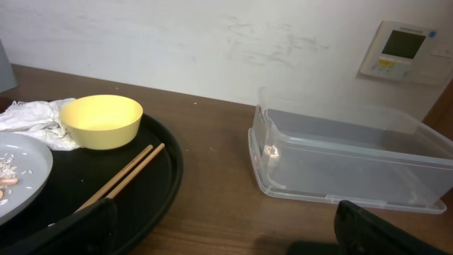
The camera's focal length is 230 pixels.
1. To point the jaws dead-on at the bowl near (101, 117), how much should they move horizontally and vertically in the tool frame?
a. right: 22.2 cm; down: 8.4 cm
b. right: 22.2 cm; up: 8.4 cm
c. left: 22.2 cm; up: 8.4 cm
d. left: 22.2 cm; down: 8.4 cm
d
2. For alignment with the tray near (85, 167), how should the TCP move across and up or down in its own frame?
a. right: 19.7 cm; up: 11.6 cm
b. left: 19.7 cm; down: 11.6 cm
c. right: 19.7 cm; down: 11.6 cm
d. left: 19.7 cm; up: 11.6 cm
b
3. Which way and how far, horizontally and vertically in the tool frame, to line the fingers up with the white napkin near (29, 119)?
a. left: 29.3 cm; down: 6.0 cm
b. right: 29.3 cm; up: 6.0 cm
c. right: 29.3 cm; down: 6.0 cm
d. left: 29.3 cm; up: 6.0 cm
a
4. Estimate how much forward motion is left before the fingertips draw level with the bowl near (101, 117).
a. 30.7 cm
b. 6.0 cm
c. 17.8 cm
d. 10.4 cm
a
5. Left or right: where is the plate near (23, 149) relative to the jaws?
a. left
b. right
a
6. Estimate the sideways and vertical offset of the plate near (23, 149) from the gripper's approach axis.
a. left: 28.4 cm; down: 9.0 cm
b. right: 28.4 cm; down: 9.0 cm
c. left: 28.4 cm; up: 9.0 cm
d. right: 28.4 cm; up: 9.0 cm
a
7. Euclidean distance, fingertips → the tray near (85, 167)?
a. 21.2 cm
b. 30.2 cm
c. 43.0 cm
b
